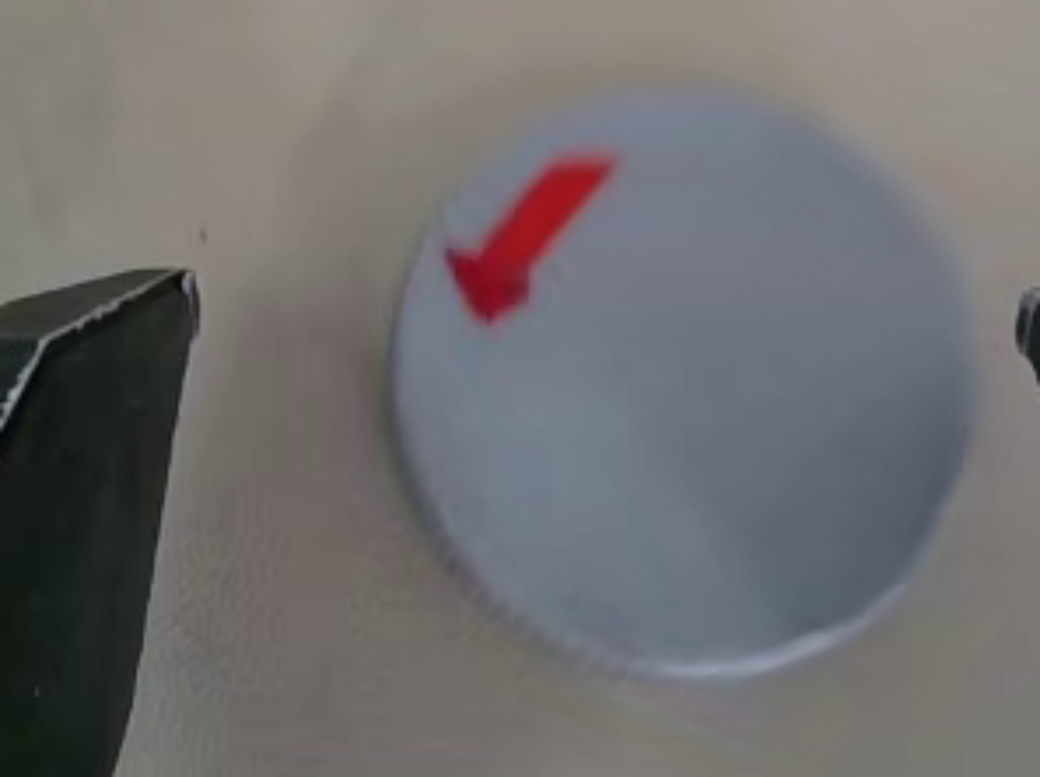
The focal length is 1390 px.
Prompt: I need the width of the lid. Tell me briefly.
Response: The lid: about 4.9 centimetres.

